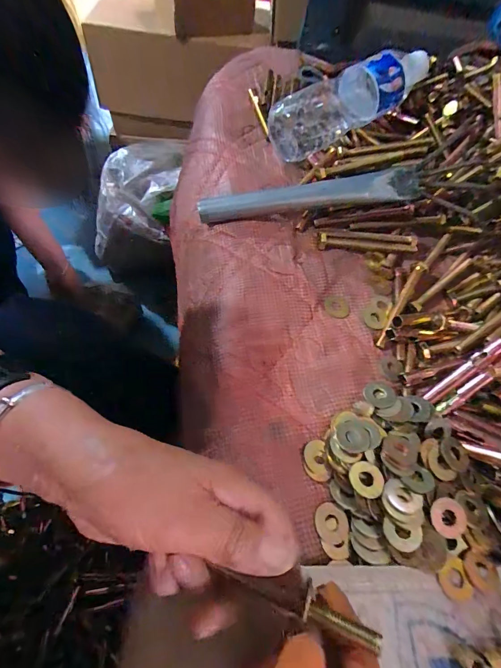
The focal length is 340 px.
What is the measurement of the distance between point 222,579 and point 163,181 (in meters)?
0.74

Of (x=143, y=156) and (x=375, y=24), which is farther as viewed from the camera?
(x=143, y=156)

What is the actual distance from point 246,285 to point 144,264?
21.40 inches

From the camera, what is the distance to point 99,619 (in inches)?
20.01

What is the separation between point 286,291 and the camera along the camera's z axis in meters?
0.32

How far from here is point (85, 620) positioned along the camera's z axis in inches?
19.95

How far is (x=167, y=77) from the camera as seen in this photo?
0.74m

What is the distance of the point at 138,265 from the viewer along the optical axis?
79.6 cm

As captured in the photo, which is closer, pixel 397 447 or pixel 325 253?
pixel 397 447

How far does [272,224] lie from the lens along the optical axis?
1.155 feet

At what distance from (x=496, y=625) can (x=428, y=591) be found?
1.84 inches

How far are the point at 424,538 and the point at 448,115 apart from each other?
459mm

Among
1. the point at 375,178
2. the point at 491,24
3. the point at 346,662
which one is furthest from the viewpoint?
the point at 491,24

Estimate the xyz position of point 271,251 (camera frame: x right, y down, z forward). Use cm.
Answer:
(2.1, -8.2, 33.7)

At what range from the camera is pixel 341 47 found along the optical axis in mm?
628

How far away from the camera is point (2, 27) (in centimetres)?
36.8

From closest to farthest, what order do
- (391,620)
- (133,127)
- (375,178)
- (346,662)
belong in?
(346,662) < (391,620) < (375,178) < (133,127)

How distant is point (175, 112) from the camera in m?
0.78

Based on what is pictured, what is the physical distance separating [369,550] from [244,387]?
0.14 meters

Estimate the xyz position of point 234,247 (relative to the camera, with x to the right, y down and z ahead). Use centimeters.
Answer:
(-1.7, -8.9, 34.5)

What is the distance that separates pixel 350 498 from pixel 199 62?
2.898 ft

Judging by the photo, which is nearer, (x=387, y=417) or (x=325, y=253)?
(x=387, y=417)

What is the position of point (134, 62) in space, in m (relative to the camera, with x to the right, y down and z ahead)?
(-0.260, -0.609, 0.754)
